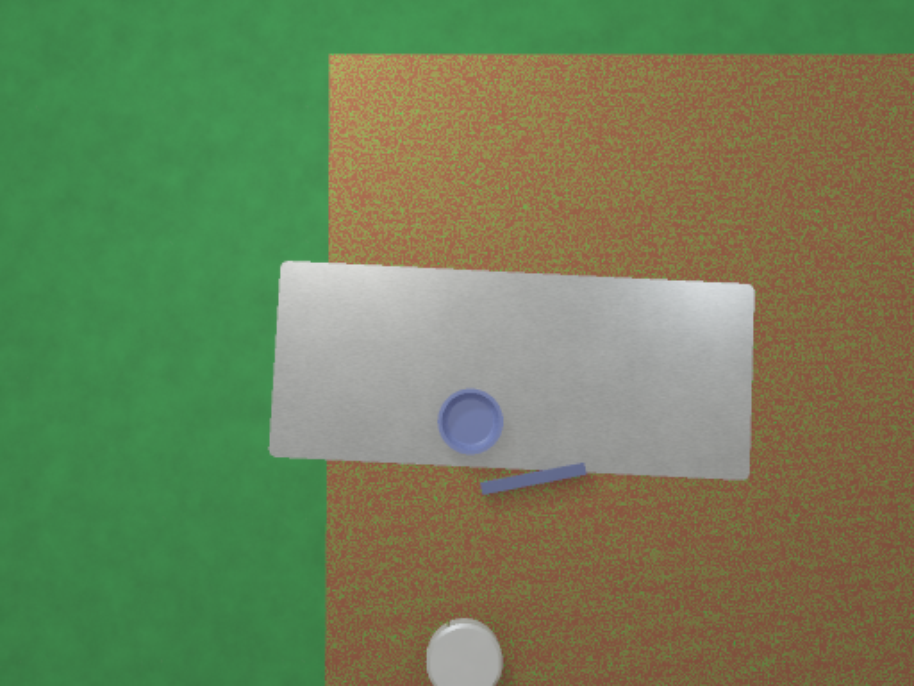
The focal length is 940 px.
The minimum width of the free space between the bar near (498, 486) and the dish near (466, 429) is 3.4 centimeters.
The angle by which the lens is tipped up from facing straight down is 4°.
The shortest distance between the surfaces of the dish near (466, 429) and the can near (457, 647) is 18.6 centimeters.
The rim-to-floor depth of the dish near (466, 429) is 1.0 centimeters.
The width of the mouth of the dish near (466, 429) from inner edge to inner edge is 6.6 centimeters.
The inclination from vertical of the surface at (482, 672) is 90°.
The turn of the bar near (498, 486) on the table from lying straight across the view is 11°.
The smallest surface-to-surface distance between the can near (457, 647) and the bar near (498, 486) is 14.2 centimeters.
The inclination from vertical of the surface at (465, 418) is 90°.
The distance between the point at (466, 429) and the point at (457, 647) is 24.2 centimeters.
